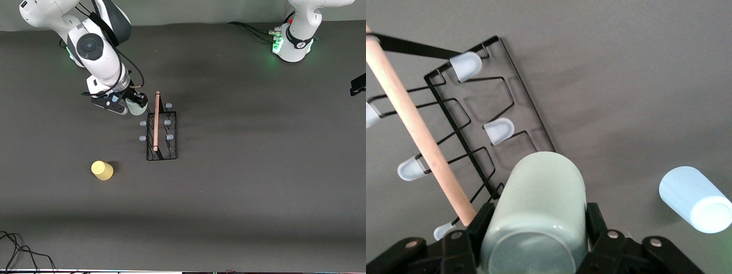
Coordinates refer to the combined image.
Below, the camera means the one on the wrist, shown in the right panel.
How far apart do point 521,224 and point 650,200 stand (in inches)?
13.02

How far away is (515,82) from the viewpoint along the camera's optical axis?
0.337 metres

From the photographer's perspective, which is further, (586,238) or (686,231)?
(686,231)

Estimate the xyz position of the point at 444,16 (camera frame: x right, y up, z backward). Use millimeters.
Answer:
(-153, 176, -316)

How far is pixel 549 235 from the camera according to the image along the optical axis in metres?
0.111

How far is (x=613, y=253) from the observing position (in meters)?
0.097

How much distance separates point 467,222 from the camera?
0.188m

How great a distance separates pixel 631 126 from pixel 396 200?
0.428 metres

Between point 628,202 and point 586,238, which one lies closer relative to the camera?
point 586,238

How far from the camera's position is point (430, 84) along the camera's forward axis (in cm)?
33.7

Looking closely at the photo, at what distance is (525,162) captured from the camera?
7.33 inches

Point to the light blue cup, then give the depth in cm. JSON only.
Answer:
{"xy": [696, 200], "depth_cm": 29.5}

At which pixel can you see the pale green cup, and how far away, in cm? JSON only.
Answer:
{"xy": [537, 212], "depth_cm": 11.7}

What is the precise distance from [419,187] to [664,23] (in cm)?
47.1

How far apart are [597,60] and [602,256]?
11.39 inches

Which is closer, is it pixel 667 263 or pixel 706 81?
pixel 667 263

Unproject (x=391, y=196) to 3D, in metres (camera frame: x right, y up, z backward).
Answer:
(-0.285, -0.105, -0.393)

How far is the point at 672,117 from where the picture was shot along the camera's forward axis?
1.121ft

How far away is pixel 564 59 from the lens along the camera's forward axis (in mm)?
326
